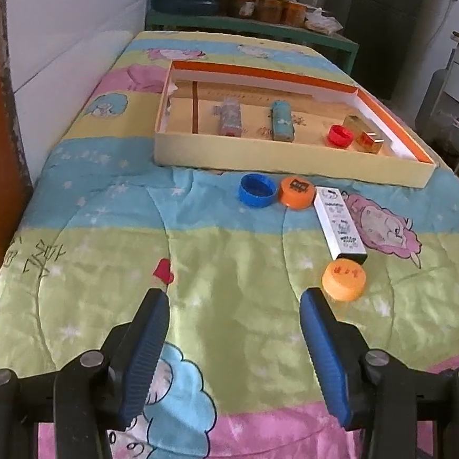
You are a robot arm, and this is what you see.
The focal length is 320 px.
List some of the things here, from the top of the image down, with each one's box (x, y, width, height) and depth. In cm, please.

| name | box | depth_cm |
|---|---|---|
| shallow cardboard box | [154, 61, 282, 127] | 25.8 |
| small amber box | [343, 114, 41, 40] | 36.1 |
| red bottle cap | [327, 124, 27, 25] | 35.3 |
| blue bottle cap | [238, 173, 40, 35] | 27.1 |
| orange bottle cap | [279, 176, 37, 34] | 25.9 |
| white rectangular box | [314, 187, 53, 78] | 22.8 |
| orange bottle cap | [322, 259, 44, 43] | 19.8 |

